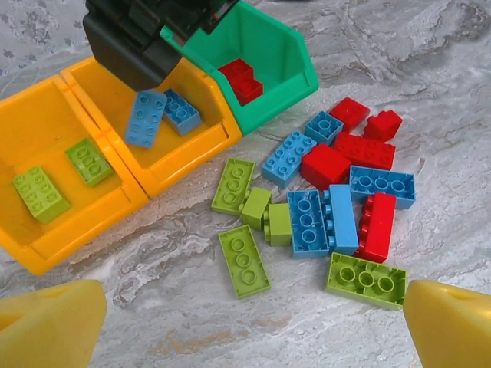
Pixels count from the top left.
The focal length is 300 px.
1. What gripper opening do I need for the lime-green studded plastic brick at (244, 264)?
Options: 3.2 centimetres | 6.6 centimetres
3.2 centimetres
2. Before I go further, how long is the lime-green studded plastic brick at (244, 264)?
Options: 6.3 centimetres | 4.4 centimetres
6.3 centimetres
